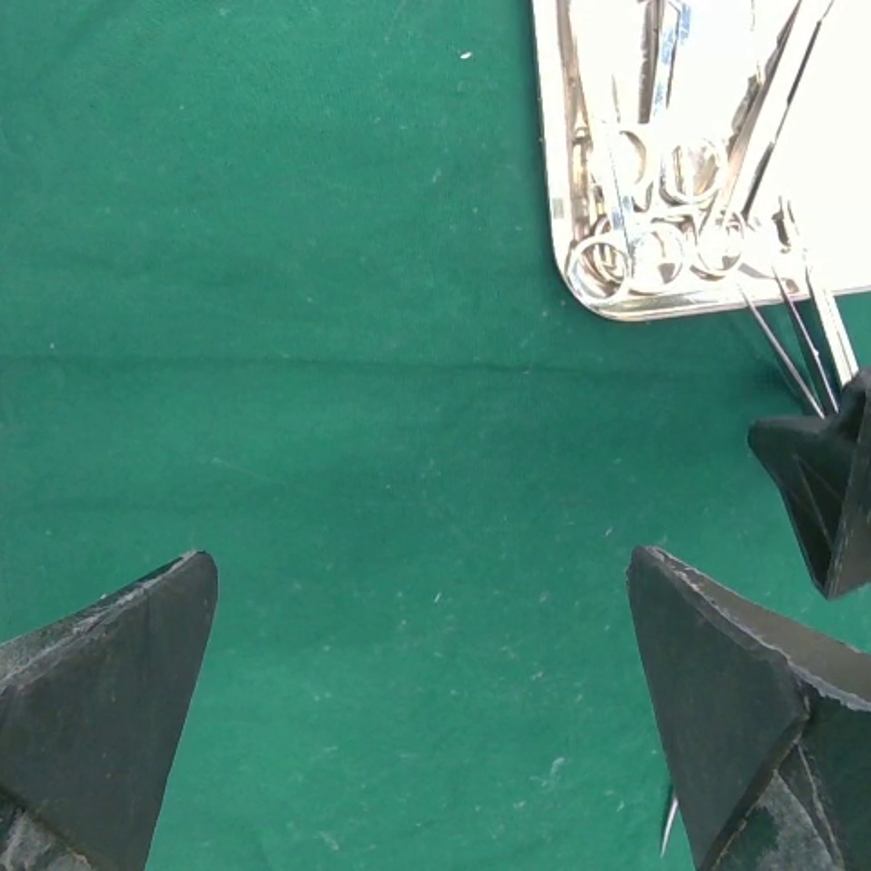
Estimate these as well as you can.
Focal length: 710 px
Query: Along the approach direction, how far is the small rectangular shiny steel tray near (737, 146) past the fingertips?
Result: 21 cm.
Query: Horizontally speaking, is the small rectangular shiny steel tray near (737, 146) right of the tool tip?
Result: Yes.
